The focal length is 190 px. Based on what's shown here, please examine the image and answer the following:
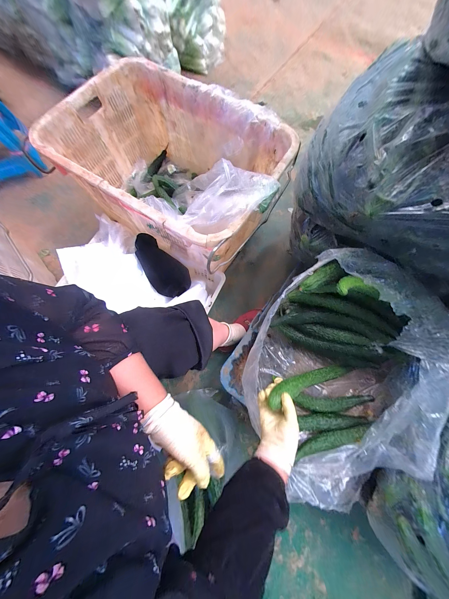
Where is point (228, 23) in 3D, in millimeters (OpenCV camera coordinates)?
(24, -1568, 1090)

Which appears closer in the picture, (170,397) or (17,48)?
(170,397)

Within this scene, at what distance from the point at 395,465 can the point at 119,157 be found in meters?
1.24

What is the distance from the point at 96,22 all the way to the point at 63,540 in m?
1.23

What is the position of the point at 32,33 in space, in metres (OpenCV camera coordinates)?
(-0.822, -1.140, 0.822)

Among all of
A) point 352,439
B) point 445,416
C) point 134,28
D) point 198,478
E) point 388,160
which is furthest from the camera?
point 134,28

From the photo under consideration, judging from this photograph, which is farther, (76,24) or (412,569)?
(76,24)

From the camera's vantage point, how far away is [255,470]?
0.34 meters

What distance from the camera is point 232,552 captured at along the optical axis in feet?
0.81

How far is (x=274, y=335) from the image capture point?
0.59m

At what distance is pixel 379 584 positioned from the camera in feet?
1.87

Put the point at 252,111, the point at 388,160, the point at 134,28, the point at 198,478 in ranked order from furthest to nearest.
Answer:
the point at 134,28 → the point at 252,111 → the point at 388,160 → the point at 198,478

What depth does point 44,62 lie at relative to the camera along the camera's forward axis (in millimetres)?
940

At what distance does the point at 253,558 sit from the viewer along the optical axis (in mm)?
249

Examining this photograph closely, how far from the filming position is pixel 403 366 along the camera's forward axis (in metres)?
0.53

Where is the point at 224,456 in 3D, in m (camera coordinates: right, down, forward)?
(0.001, 0.275, 0.336)

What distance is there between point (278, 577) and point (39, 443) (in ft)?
2.90

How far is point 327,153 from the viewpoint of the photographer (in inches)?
15.48

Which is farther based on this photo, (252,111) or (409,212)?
(252,111)

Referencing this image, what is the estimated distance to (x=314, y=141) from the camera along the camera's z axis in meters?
0.44

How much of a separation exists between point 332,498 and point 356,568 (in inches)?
15.63

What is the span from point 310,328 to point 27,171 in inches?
52.02

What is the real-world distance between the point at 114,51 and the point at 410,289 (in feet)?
4.29
